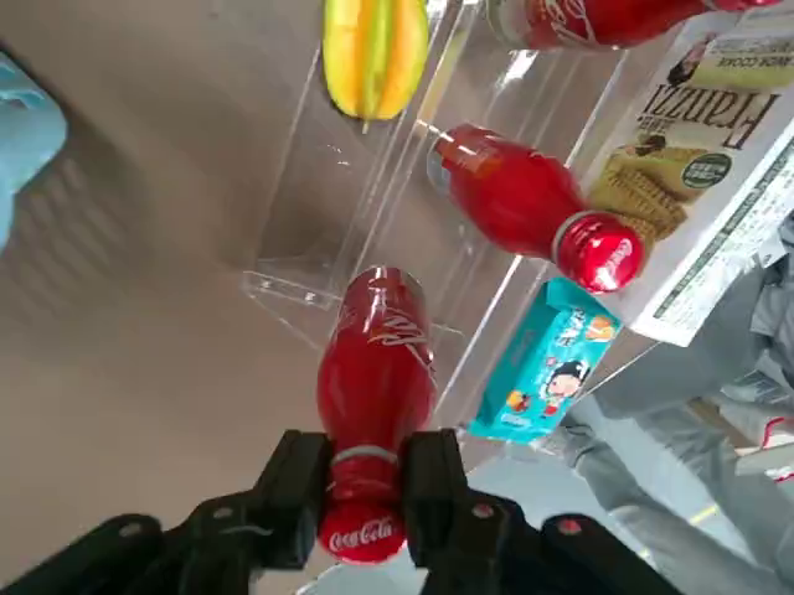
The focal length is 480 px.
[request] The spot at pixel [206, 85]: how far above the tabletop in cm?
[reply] 0 cm
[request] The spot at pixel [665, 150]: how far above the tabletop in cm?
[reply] 20 cm
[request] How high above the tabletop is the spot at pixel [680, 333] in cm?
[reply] 25 cm
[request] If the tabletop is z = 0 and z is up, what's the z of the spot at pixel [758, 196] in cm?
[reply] 25 cm
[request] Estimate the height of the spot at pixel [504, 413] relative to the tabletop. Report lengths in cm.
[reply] 19 cm
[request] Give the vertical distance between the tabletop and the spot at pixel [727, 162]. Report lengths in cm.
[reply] 24 cm
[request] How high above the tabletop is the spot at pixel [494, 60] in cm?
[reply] 0 cm
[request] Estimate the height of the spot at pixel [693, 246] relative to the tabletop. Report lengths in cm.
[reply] 25 cm
